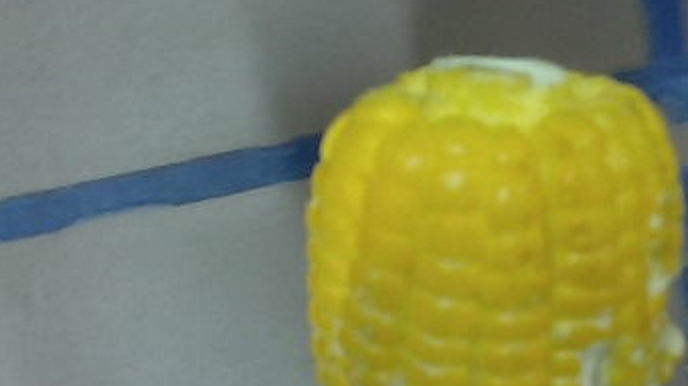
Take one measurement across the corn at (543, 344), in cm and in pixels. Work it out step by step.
Real size ≈ 5.5 cm
Edge pixels: (310, 348), (684, 343)
Size in pixels = √((684 − 310)² + (348 − 343)²) = 374 px
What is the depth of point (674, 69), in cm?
21.3
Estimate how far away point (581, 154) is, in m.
0.126
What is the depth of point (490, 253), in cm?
12.3
